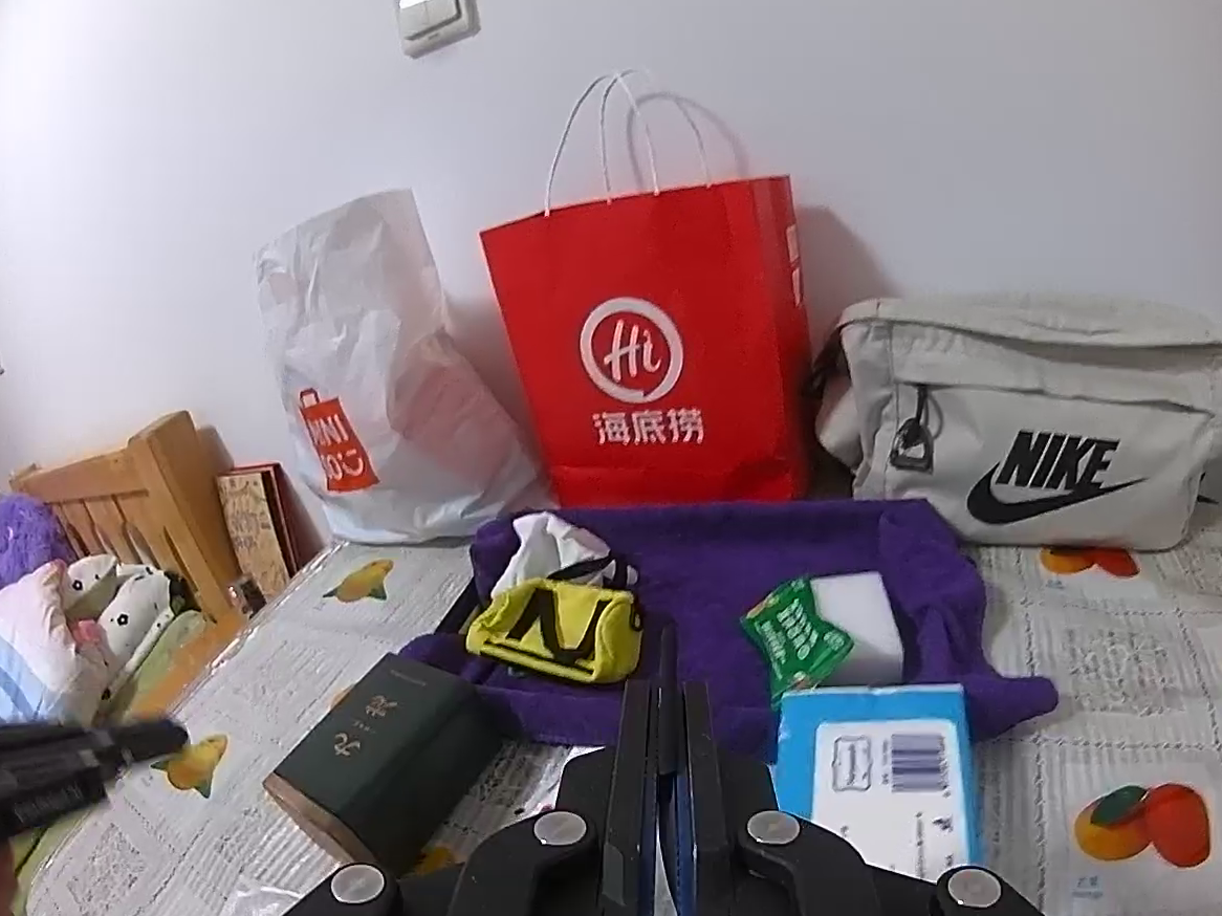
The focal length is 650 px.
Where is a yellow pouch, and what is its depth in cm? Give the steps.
Location: (579, 633)
Edge pixels: (476, 617), (640, 642)
Size in pixels = √((640 - 476)² + (642 - 617)²) = 166 px
Actual size ≈ 11.1 cm
Distance from the camera = focal length × actual size / size in pixels = 650 × 11.1 / 166 = 43.5 cm
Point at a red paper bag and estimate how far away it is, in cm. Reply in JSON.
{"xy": [654, 311], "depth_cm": 46.4}
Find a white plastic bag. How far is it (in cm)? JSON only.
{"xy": [404, 443], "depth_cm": 51.2}
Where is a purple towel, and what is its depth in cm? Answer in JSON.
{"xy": [713, 562], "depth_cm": 49.7}
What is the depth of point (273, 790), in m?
0.29
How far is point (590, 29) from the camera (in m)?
0.45
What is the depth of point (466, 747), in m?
0.35
